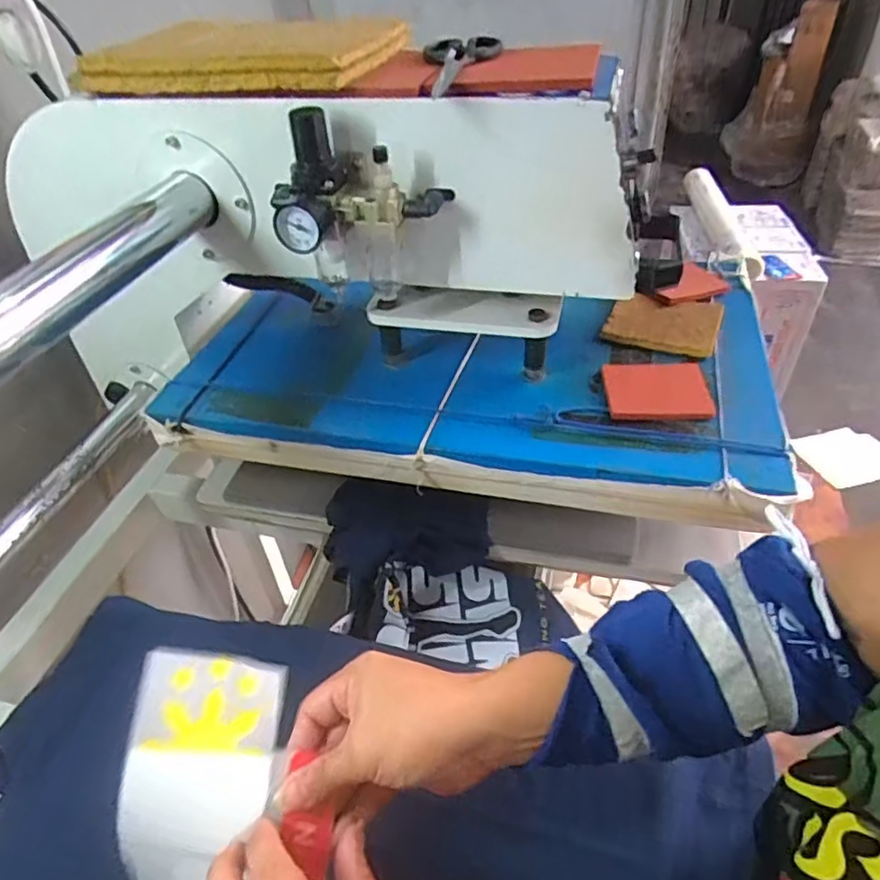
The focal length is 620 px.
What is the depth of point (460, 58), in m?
0.508
